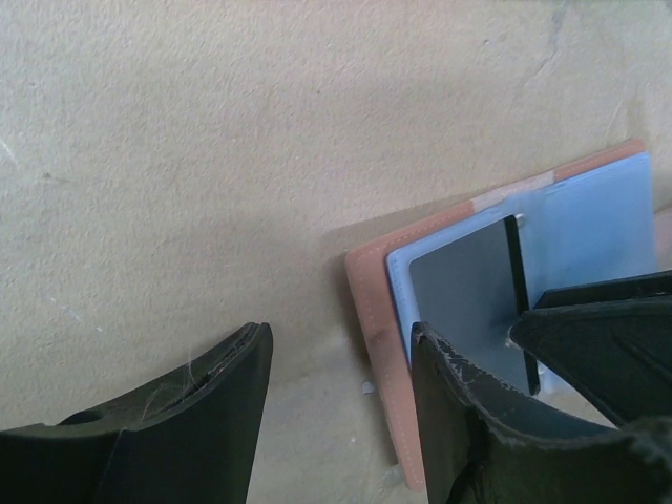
- Which has the larger distance to the camera, the spot at pixel (82,70) or the spot at pixel (407,30)?
a) the spot at pixel (407,30)
b) the spot at pixel (82,70)
- a) the spot at pixel (407,30)
- For this image, is the camera closer to the spot at pixel (401,51) or not, when compared with the spot at pixel (402,480)?
a) No
b) Yes
- b) Yes
- How much distance lies between the spot at pixel (402,480) and the spot at pixel (408,316), point to point?
a) 16.3 cm
b) 7.9 cm
- b) 7.9 cm
- For this image, determine the depth of the spot at pixel (408,316).
a) 16.3 cm
b) 7.8 cm
c) 3.7 cm
d) 1.8 cm
- a) 16.3 cm
- Camera-to-spot at pixel (148,289) range?
a) 14.0 cm
b) 8.5 cm
- a) 14.0 cm
- From the camera, how far is the spot at pixel (594,376)?
a) 21.5 cm
b) 14.8 cm
- b) 14.8 cm
- how far apart the spot at pixel (82,70) and the spot at pixel (407,30)
a) 10.1 cm
b) 6.0 cm
- a) 10.1 cm
- Estimate how far the spot at pixel (594,376) lies from the spot at pixel (401,51) in the physical scene.
a) 22.5 cm
b) 13.0 cm
c) 7.5 cm
d) 38.9 cm
- b) 13.0 cm
